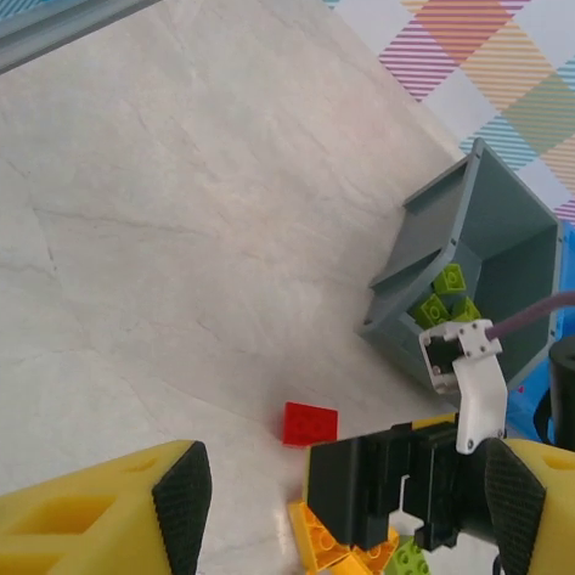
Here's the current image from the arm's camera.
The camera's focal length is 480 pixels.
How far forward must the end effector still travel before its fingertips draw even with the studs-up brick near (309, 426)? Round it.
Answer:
0.22 m.
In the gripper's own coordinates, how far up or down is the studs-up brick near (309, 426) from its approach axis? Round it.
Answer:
Down by 0.19 m.
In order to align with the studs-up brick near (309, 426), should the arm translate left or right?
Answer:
Left.
